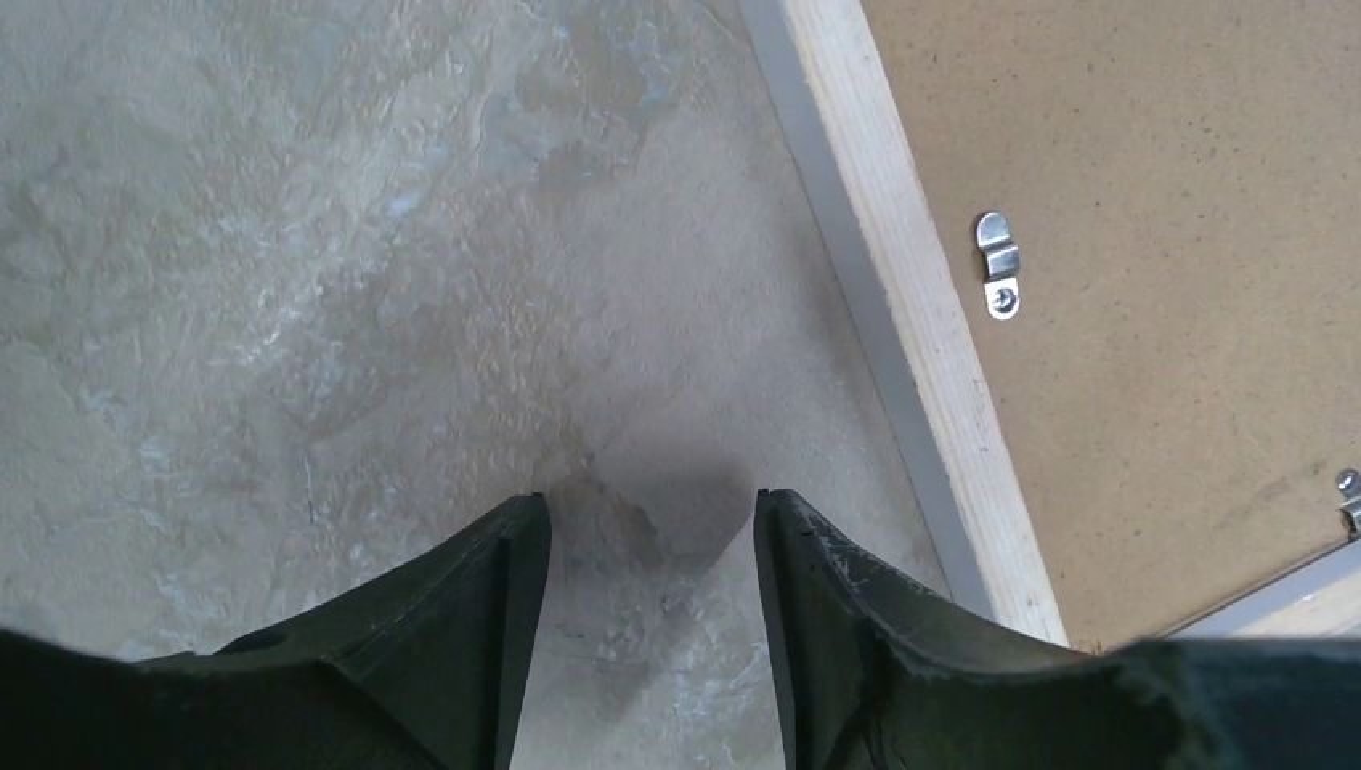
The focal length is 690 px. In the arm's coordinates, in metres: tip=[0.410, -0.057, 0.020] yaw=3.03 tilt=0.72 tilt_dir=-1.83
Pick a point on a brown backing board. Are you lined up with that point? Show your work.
Brown backing board: at (1141, 124)
Going straight down, the gripper lands at: (651, 499)
Error right in the picture ≈ 0.108 m
Error up in the picture ≈ 0.084 m
Picture right, in the arm's axes = (cos(yaw), sin(yaw)) = (cos(3.03), sin(3.03)) = (-0.994, 0.111)
Picture up, in the arm's axes = (-sin(yaw), cos(yaw)) = (-0.111, -0.994)
Move = error right × picture right + error up × picture up = 0.108 × (-0.994, 0.111) + 0.084 × (-0.111, -0.994) = (-0.117, -0.072) m
Target = tip + move = (0.410, -0.057) + (-0.117, -0.072) = (0.293, -0.129) m
Length of the move = √((-0.117)² + (-0.072)²) = 0.137 m
Lined up (within 0.02 m)? 0.137 ≥ 0.02, so no
